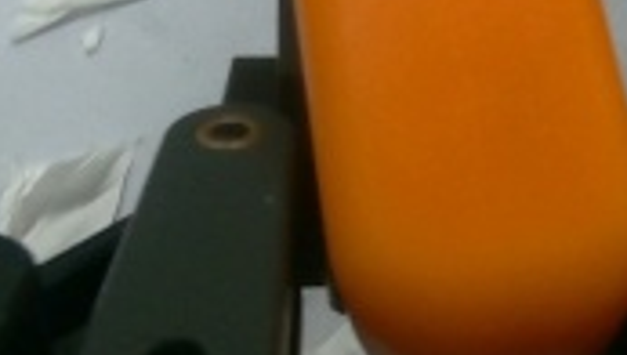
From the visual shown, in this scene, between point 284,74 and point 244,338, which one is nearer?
point 244,338

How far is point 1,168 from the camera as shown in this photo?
202 millimetres

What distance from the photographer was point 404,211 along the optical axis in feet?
0.228

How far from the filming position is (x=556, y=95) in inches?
2.77

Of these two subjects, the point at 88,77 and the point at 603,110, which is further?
the point at 88,77

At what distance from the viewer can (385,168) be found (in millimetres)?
70

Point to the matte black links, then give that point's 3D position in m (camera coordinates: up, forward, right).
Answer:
(193, 295), at (-0.009, 0.064, -0.009)

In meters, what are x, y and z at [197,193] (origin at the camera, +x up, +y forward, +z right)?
(-0.001, 0.076, -0.011)

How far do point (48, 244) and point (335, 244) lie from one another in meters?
0.127

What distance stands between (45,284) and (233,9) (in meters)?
0.169

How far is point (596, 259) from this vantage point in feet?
0.223

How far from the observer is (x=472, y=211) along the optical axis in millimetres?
69

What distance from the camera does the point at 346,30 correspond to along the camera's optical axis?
0.074m

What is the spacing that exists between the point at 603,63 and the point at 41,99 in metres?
0.175

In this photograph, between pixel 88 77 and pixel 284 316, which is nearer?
pixel 284 316

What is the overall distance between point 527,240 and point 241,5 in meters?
0.181

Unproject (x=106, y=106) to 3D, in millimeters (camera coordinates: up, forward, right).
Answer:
(19, 213, -55)

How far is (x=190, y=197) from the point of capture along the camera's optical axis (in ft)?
0.247
